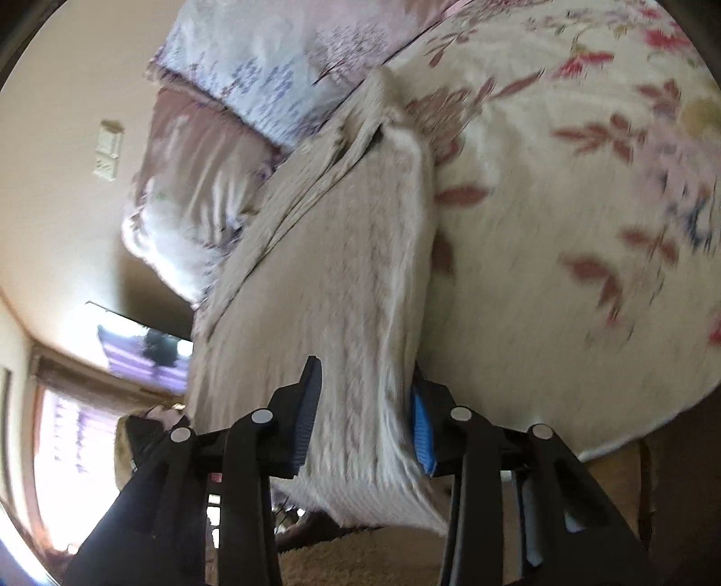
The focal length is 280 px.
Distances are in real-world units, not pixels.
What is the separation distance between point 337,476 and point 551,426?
0.11m

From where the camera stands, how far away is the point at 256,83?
1.078 feet

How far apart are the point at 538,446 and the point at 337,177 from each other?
252 mm

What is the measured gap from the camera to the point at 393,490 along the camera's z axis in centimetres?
10.2

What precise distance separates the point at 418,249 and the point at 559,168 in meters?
0.08

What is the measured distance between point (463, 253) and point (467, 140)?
78 mm

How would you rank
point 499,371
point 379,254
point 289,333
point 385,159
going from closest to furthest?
point 499,371 < point 379,254 < point 385,159 < point 289,333

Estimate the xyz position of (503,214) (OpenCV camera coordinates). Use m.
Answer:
(0.065, -0.035, 0.111)

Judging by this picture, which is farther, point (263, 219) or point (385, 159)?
point (263, 219)

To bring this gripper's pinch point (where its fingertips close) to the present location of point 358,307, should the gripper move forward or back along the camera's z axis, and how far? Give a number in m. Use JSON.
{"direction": "forward", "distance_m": 0.032}

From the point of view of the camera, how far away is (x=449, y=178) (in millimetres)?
143

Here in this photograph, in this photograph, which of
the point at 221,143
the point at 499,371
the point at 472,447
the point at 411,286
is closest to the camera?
the point at 472,447

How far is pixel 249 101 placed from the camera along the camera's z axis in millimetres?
359

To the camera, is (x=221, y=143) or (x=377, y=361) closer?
(x=377, y=361)

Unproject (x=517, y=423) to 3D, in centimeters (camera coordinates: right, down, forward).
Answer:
(5.7, 4.7, 8.0)

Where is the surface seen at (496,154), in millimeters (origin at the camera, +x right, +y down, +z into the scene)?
(73, -73, 121)

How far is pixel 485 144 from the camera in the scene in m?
0.13

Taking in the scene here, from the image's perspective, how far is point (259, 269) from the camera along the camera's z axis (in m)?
0.35

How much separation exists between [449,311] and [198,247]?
59.4cm

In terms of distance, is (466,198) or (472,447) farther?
(466,198)

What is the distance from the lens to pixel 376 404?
0.13 meters

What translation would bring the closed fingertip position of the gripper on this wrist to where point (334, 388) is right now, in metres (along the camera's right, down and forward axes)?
(-0.016, 0.020, 0.026)

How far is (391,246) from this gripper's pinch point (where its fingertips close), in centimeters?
7.1

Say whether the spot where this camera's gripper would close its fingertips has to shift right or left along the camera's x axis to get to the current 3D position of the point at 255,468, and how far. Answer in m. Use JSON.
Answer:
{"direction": "left", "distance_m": 0.027}

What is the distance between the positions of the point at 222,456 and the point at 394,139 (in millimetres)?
215

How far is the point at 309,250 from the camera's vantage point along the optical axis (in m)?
0.24

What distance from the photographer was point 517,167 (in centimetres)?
11.0
